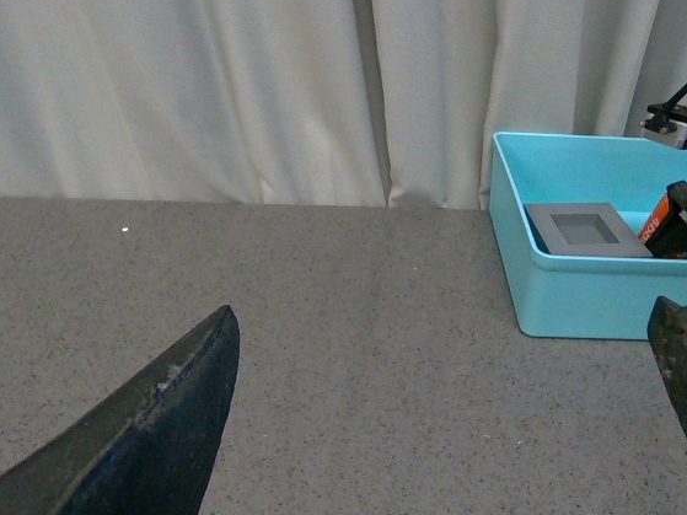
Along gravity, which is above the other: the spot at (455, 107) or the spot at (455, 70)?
The spot at (455, 70).
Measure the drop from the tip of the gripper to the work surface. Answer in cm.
25.9 cm.
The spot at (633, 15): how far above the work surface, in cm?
24.4 cm.
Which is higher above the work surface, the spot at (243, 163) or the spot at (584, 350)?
The spot at (243, 163).
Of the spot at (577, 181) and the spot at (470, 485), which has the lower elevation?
The spot at (470, 485).
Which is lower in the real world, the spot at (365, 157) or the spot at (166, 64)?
The spot at (365, 157).
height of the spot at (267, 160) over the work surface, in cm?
6.3 cm.
